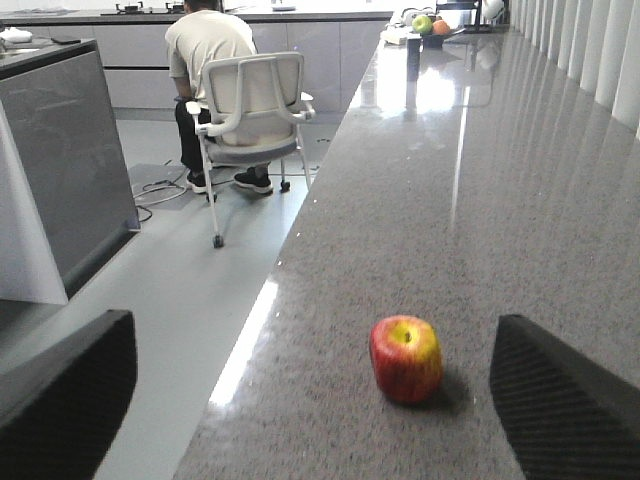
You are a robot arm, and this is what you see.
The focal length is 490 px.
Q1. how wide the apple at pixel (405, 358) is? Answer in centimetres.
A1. 6.2 cm

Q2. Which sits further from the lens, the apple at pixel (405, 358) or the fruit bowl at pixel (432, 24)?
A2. the fruit bowl

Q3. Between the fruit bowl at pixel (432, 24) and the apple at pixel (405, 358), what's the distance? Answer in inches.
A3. 80.8 in

